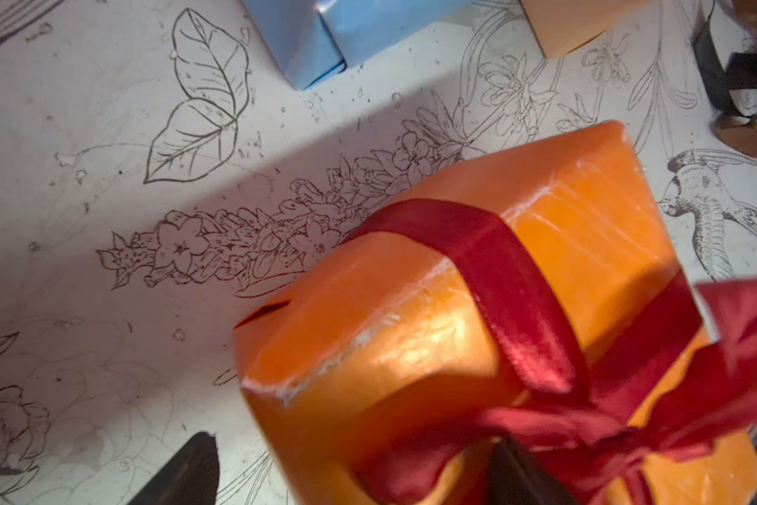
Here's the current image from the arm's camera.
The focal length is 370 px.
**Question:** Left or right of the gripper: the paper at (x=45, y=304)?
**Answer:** left

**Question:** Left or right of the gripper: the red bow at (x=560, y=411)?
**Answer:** right

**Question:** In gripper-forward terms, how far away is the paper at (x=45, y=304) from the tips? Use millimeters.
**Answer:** approximately 44 mm

